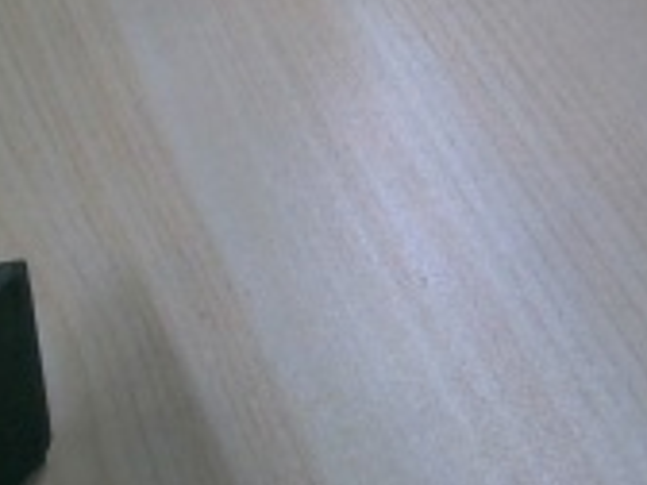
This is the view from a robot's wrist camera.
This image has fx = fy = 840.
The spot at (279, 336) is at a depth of 135 mm.
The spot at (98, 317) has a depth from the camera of 139 mm.
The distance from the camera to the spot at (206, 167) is 150 mm.
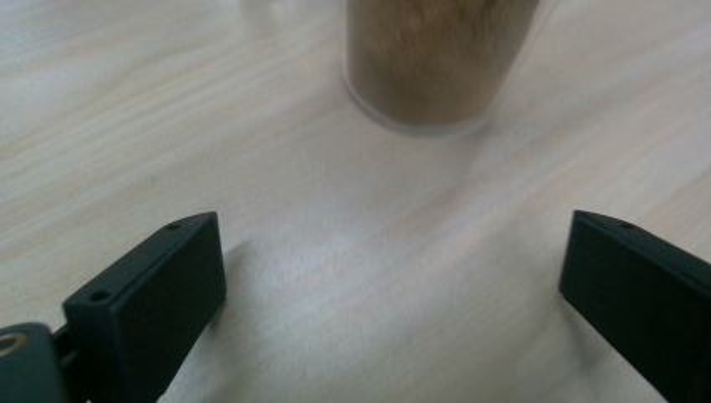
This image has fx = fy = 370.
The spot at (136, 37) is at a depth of 131 mm.
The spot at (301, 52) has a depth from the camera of 131 mm.
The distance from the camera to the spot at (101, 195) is 105 mm.
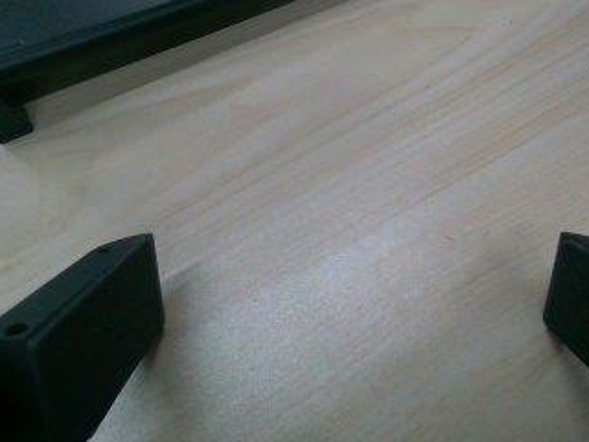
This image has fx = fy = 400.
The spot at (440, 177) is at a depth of 134 mm.
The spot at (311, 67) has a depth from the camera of 159 mm.
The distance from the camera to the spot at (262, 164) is 138 mm.
